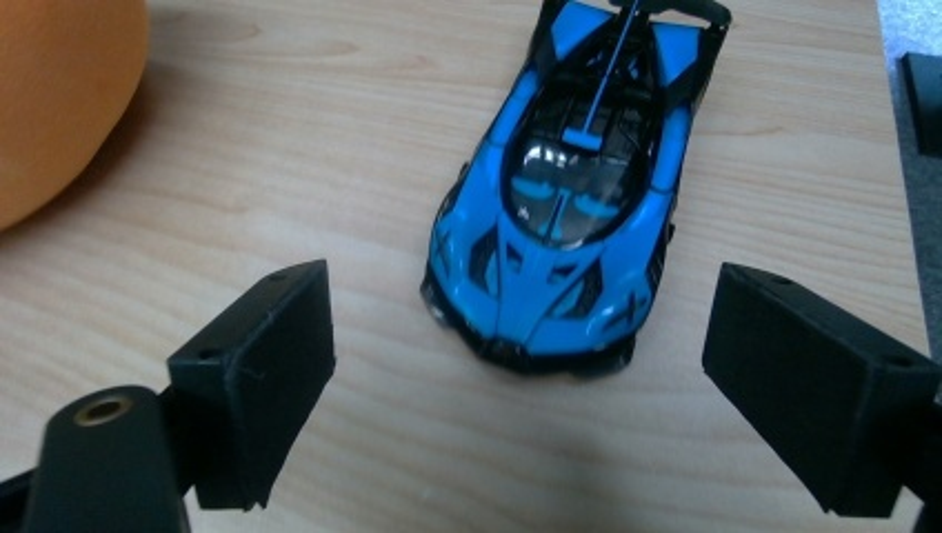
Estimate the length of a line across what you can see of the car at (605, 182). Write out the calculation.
True span: about 6.3 cm
Opposite edges: (478, 148), (676, 202)
Span in pixels = sqrt((676 - 478)^2 + (202 - 148)^2) = 205 px
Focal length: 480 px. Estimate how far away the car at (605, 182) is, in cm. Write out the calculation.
Depth = focal length * true span / span in pixels = 480 * 6.3 / 205 = 14.8 cm
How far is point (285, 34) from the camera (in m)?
0.225
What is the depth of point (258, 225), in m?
0.172
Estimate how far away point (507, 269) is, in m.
0.138
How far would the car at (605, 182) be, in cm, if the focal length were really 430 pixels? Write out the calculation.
Depth = focal length * true span / span in pixels = 430 * 6.3 / 205 = 13.2 cm
